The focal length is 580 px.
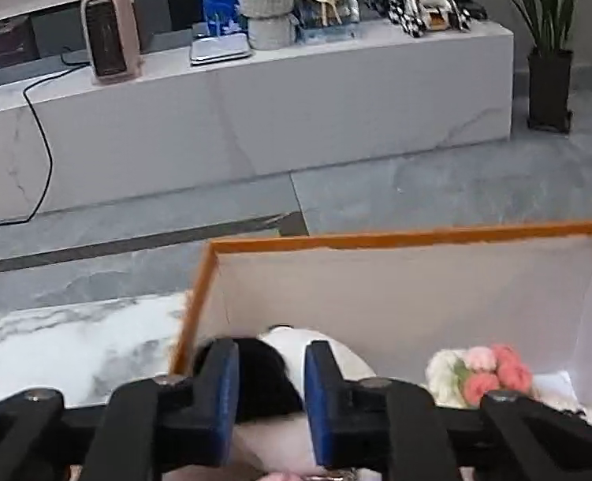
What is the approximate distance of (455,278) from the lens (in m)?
0.306

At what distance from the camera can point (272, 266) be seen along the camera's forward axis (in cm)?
30.8

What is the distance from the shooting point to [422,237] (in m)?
0.295

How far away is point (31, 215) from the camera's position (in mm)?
1456

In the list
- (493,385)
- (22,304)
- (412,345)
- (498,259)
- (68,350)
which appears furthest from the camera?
(22,304)

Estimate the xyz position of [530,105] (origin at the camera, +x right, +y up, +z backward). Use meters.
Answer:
(0.669, 0.377, -1.563)

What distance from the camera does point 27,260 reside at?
51.08 inches

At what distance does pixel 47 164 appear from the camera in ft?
4.564

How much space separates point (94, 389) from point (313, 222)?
0.950 meters

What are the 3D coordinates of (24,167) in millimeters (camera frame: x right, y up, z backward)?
(-688, 181, -1384)

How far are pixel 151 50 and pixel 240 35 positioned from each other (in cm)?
26.0

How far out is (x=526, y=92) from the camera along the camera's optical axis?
1676 mm

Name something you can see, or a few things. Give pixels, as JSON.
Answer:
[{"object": "white plush", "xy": [289, 349]}]

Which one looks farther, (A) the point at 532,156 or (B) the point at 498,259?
(A) the point at 532,156

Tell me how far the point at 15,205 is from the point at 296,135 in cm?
75.9

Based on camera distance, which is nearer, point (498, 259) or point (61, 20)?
point (498, 259)

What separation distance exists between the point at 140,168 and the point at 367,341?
3.951 feet

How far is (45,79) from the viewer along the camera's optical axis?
1.465m
